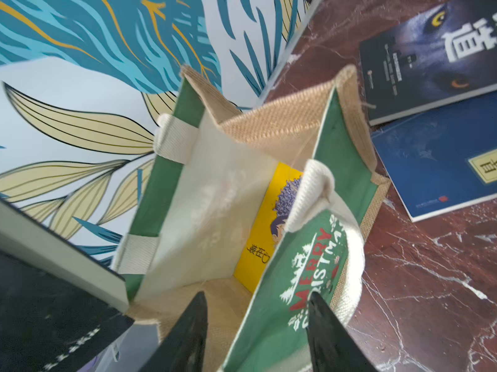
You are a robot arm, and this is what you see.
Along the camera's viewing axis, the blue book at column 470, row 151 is 9.6 in out.
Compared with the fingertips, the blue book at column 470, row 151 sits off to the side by 9.9 in to the right.
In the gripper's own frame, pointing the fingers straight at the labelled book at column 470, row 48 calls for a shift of 10.5 in to the right and 4.4 in up.
